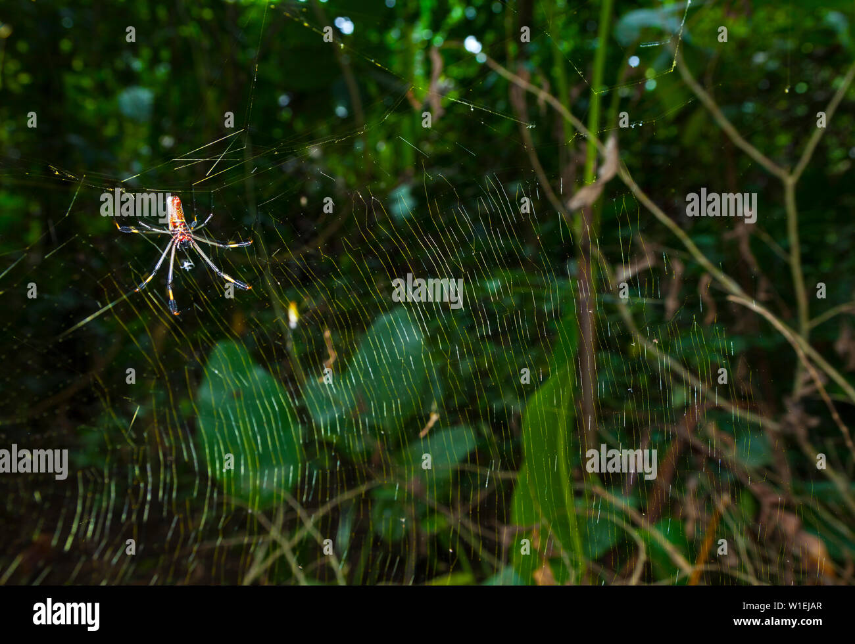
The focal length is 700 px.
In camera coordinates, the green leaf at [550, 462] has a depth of 0.648 meters.
